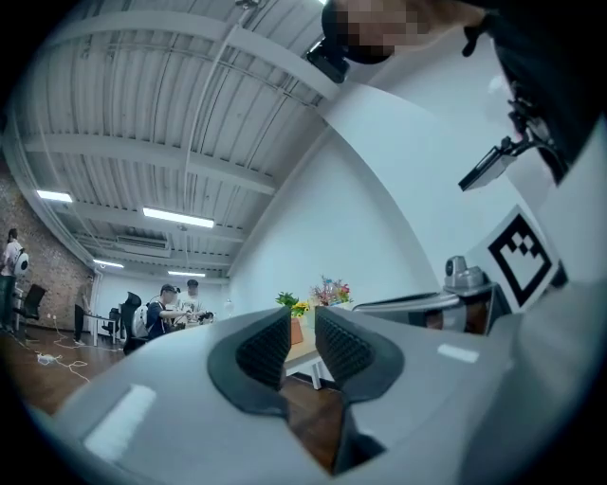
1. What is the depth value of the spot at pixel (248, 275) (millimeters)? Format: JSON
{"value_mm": 3304}
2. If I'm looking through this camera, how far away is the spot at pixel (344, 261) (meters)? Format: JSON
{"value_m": 1.240}
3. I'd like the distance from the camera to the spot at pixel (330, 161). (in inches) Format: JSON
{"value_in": 60.2}
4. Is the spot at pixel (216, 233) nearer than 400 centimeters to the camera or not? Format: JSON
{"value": true}
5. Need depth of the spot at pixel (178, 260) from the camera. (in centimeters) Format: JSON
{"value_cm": 380.0}
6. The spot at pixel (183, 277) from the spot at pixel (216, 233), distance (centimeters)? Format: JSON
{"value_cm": 281.2}
